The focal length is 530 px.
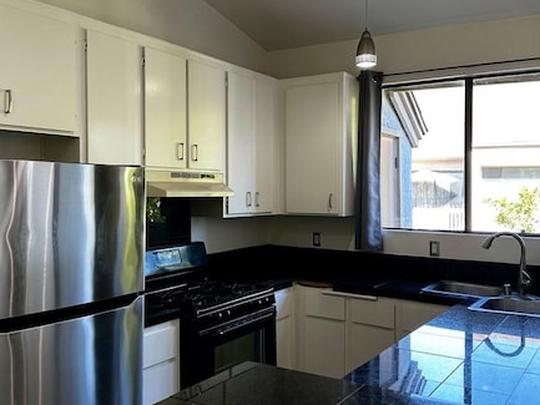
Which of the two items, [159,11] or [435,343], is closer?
[435,343]

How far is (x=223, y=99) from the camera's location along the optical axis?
346cm

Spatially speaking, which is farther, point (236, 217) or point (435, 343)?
point (236, 217)

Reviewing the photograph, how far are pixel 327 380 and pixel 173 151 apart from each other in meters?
2.02

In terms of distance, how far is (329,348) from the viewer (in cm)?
361

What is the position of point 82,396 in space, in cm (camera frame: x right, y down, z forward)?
(-77, 80, 223)

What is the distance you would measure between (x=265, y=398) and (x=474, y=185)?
2772mm

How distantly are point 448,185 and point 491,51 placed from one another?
3.07 feet

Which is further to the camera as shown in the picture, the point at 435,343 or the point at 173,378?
the point at 173,378

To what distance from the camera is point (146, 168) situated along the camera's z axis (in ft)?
9.60

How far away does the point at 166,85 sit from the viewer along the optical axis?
3.04 meters

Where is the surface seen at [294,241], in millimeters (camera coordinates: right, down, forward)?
(208, 315, 4315)

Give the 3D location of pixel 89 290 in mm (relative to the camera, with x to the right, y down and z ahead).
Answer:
(-747, 366, 2237)

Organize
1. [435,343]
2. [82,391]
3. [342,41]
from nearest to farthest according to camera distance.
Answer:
[435,343], [82,391], [342,41]

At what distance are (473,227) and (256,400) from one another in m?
2.74

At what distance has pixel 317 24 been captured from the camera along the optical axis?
3774mm

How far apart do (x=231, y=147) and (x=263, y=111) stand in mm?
470

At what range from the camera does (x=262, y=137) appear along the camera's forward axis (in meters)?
3.82

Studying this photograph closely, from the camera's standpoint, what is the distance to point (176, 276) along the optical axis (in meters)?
3.42

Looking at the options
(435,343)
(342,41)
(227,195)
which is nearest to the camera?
(435,343)

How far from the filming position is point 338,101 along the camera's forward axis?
372 centimetres

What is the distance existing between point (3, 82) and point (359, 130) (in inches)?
90.9

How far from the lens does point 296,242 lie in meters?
4.31
